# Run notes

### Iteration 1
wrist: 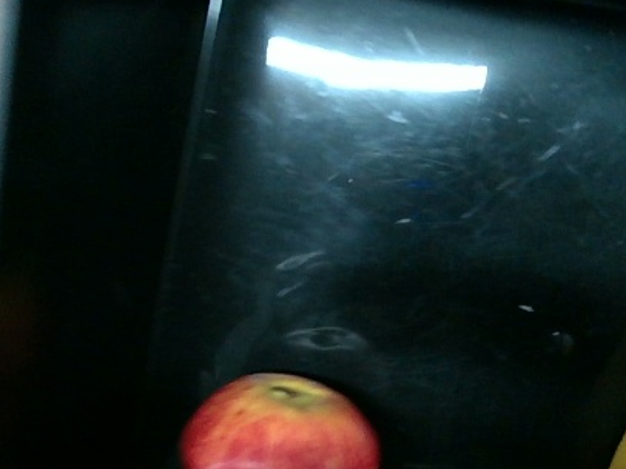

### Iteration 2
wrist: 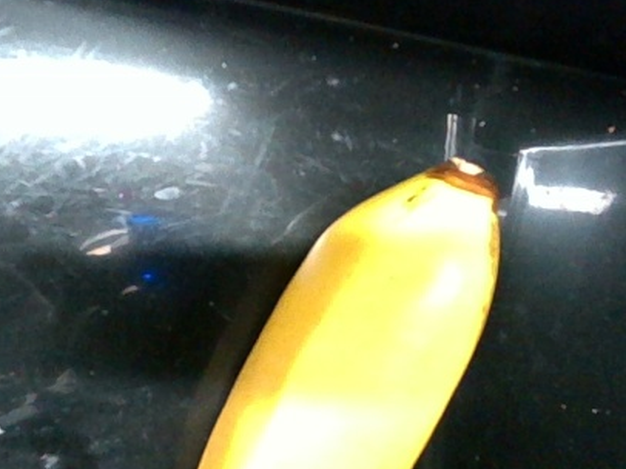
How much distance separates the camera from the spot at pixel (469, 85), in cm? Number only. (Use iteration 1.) 21.3
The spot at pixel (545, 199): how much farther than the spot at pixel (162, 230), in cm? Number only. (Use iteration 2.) 2.4
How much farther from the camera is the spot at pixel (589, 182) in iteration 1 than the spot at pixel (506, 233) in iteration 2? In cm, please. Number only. 5.5
